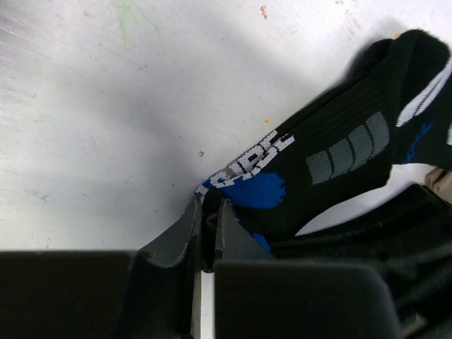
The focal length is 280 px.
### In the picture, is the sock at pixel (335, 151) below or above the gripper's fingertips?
In the picture, the sock at pixel (335, 151) is above the gripper's fingertips.

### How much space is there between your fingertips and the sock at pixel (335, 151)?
Estimated at 8.4 centimeters.

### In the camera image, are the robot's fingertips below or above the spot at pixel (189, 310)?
In the camera image, the robot's fingertips are above the spot at pixel (189, 310).

